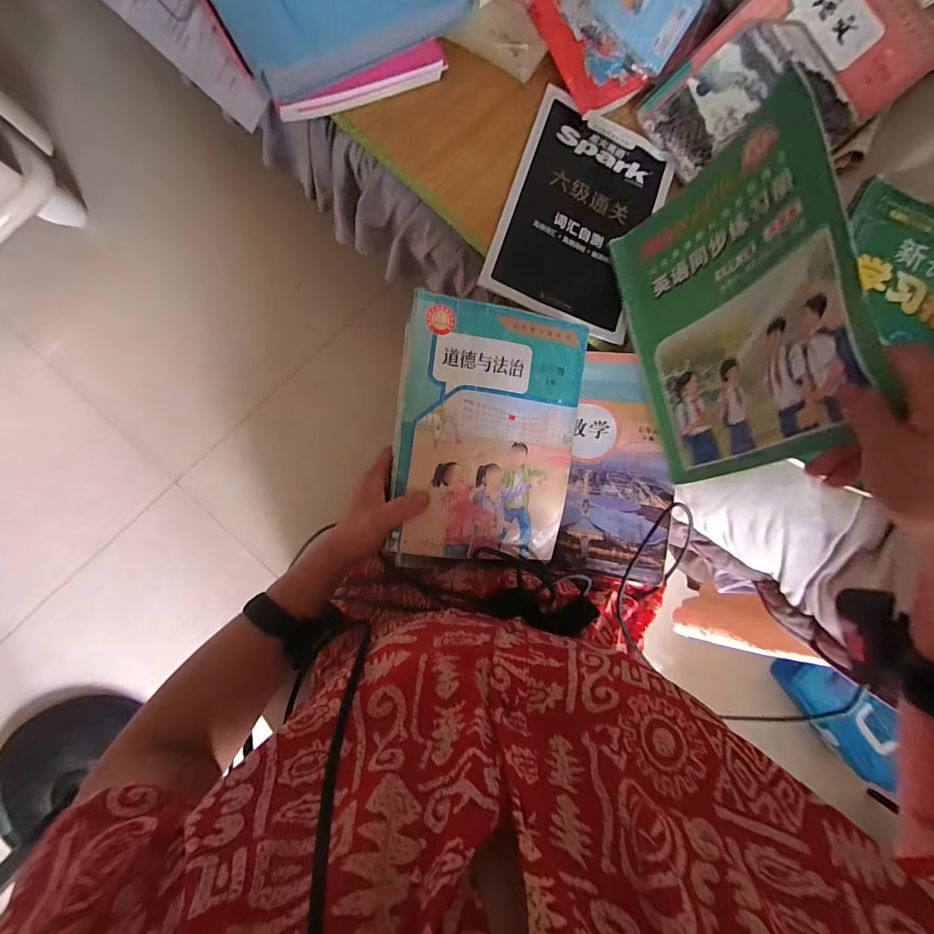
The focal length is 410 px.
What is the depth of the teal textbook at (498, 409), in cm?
42.1
